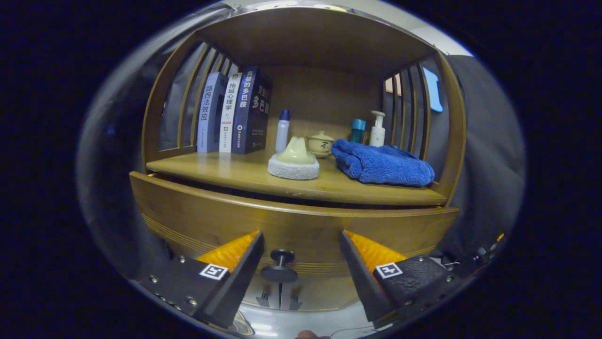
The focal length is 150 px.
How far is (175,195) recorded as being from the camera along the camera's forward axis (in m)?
0.129

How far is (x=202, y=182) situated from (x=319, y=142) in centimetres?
28.9

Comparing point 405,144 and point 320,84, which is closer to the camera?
point 405,144

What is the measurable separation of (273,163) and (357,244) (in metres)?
0.150

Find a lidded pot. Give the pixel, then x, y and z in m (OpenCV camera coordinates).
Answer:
(320, 142), at (0.039, -0.095, 0.378)

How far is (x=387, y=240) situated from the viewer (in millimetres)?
150

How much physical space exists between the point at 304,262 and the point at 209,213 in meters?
0.122

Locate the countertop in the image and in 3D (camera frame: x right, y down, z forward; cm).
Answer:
(235, 172), at (-9.8, -0.6, 20.1)

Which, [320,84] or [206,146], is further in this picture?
[320,84]

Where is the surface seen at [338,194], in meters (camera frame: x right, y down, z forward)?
(0.038, 0.024, 0.171)

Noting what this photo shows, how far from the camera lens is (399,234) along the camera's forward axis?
0.150 meters

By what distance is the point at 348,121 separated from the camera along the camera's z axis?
18.35 inches

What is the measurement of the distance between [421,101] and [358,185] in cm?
31.2

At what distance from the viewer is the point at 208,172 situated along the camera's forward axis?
0.608 feet

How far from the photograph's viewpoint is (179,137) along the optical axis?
24.6 centimetres

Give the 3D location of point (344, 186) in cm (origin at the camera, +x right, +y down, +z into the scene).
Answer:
(5.2, 1.6, 19.5)

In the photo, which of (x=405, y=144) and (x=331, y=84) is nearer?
(x=405, y=144)

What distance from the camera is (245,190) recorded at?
17.0 cm

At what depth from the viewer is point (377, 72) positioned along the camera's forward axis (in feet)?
1.184
